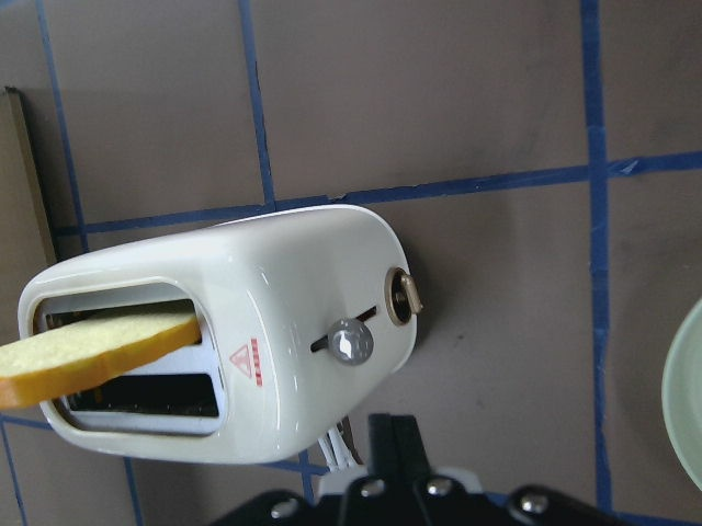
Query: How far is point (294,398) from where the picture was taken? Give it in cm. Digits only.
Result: 24.8
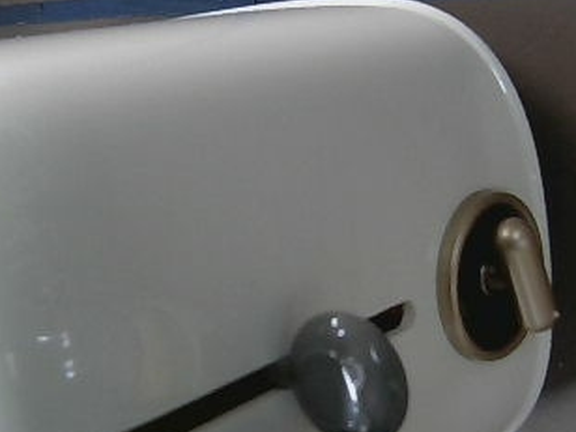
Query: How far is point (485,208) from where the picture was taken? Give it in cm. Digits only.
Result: 20.1
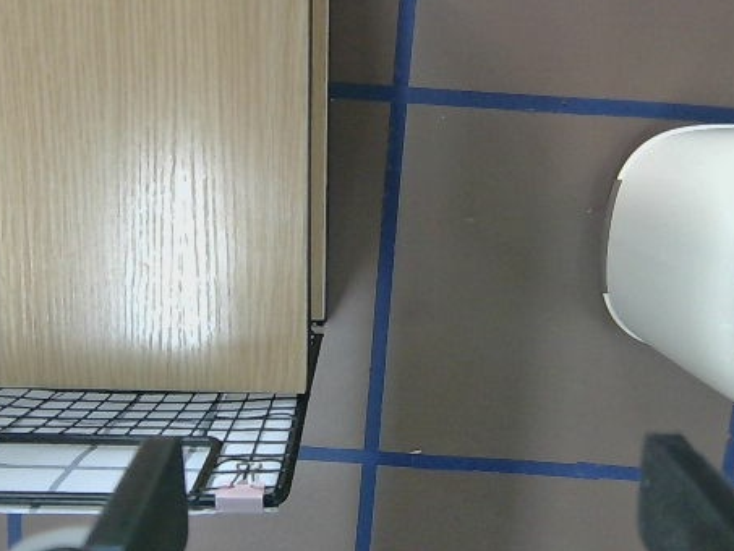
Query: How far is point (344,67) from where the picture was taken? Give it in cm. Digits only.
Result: 46.0
